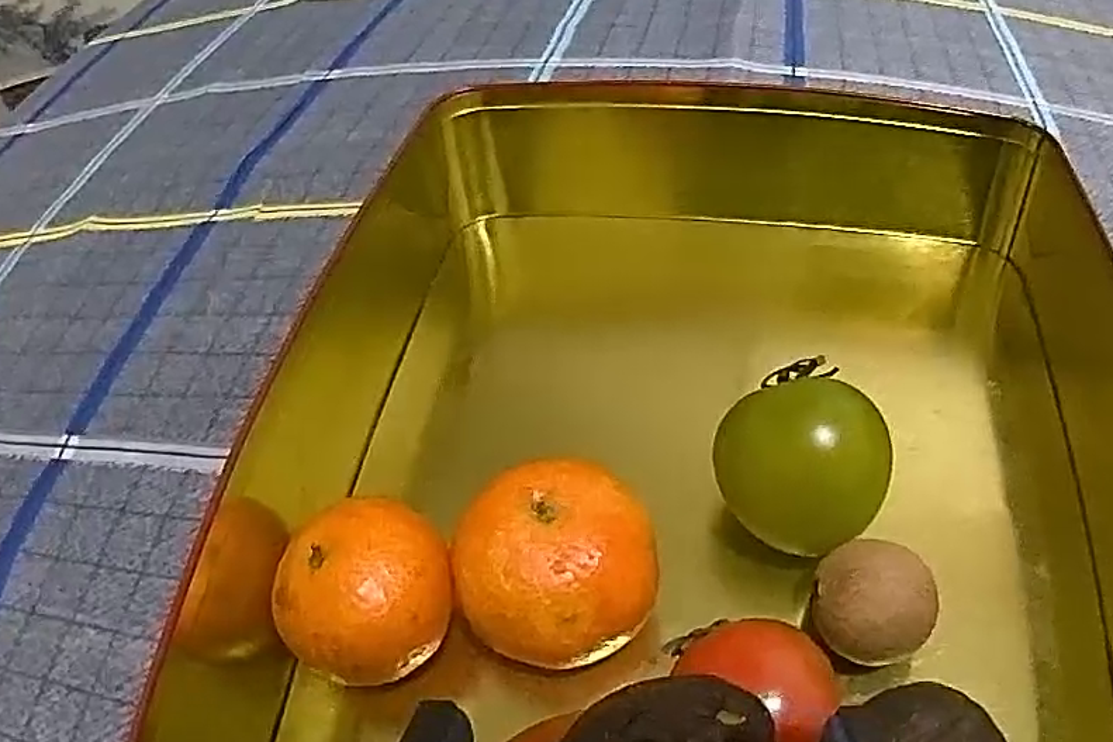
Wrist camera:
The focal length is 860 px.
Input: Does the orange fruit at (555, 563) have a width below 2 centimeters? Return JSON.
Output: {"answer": false}
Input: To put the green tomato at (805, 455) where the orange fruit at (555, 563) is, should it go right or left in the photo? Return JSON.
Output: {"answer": "left"}
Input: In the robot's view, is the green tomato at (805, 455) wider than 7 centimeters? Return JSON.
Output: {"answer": false}
